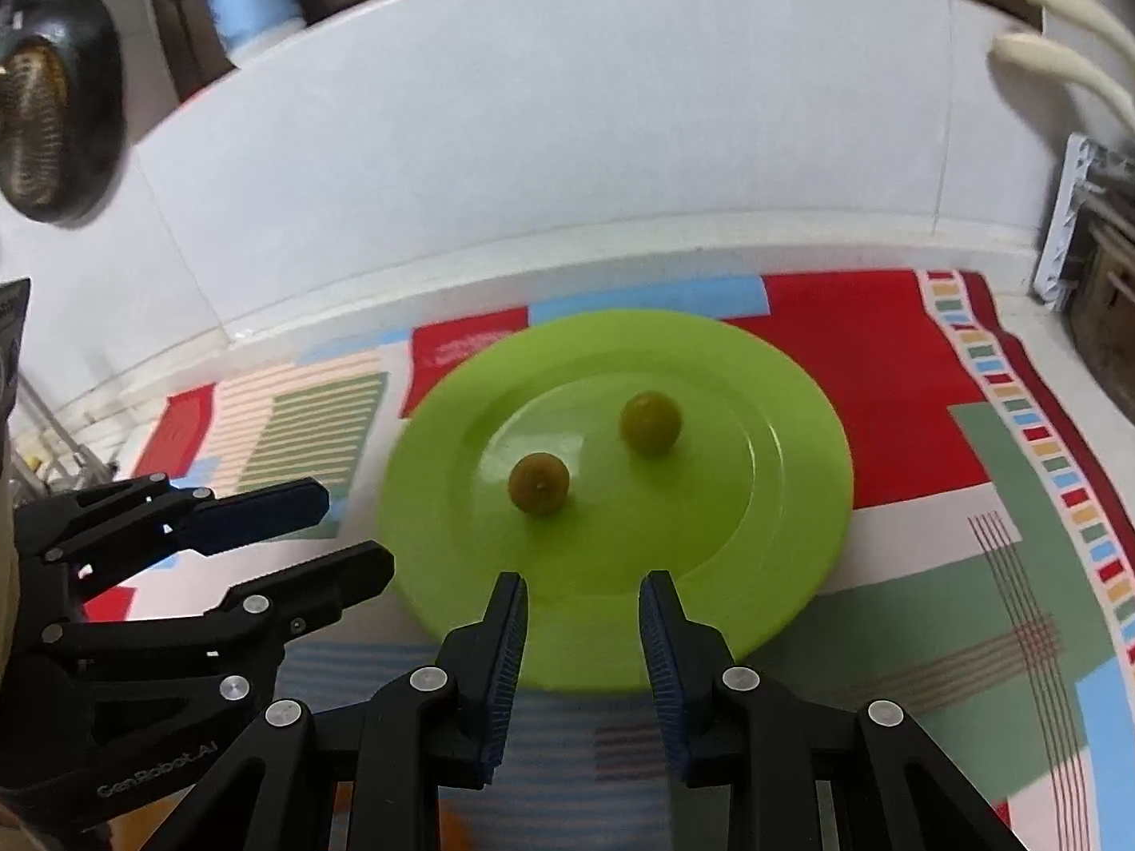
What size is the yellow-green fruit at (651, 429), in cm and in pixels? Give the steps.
True size ≈ 3.2 cm
Opposite edges: (651, 390), (651, 458)
Size in the image = 458 - 390 = 68 px
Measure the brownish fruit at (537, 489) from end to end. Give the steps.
True size ≈ 2.9 cm
Opposite edges: (532, 517), (544, 452)
Size in the image = √((544 - 532)² + (517 - 452)²) = 66 px
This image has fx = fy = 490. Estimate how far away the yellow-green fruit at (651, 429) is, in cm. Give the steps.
Distance = focal length × true size / size in the image = 490 × 3.2 / 68 = 23.1 cm
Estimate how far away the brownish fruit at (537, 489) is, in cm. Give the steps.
Distance = focal length × true size / size in the image = 490 × 2.9 / 66 = 21.5 cm
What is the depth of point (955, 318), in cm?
27.2
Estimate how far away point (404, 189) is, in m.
0.27
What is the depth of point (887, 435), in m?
0.22
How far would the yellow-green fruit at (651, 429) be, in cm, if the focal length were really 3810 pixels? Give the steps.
Distance = focal length × true size / size in the image = 3810 × 3.2 / 68 = 179.3 cm
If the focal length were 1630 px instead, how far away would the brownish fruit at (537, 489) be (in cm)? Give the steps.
Distance = focal length × true size / size in the image = 1630 × 2.9 / 66 = 71.6 cm
